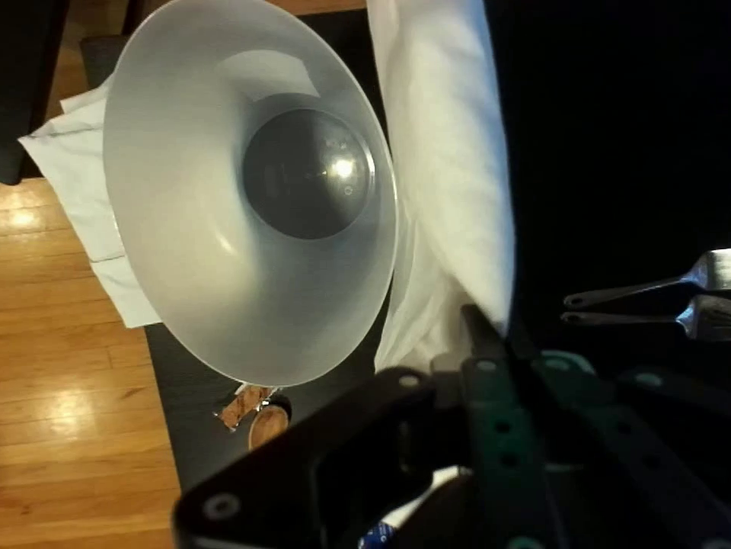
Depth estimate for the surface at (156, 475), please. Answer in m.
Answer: about 1.652 m
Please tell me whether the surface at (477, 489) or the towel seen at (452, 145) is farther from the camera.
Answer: the towel seen at (452, 145)
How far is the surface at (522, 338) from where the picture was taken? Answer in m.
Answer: about 0.142 m
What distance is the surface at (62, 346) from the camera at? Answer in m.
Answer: about 1.542 m
